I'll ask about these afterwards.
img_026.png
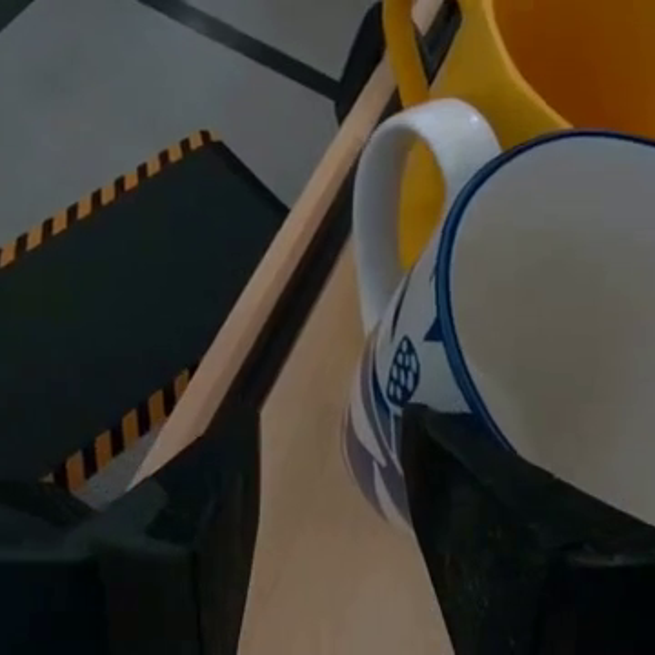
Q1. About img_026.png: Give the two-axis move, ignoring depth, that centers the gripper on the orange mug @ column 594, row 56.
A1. 8.7 cm to the right, 7.5 cm up

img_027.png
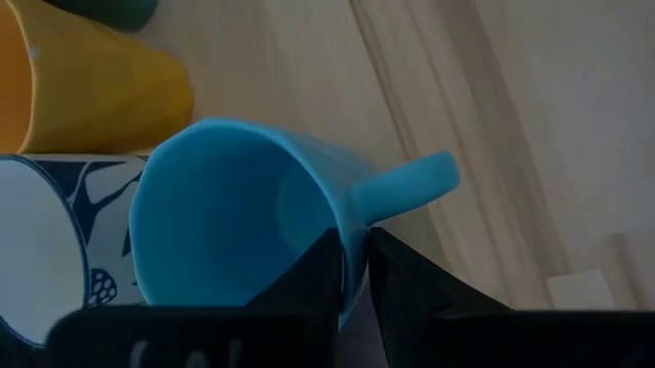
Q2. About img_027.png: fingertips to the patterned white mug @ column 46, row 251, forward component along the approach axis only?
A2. 1.9 cm

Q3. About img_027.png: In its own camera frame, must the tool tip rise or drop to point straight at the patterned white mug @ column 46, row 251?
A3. Down

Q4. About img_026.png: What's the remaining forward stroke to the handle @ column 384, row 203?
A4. 6.1 cm

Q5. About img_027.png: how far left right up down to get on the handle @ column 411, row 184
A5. 1.5 cm to the right, 2.1 cm up

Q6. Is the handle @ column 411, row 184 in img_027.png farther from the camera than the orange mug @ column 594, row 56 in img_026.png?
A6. No

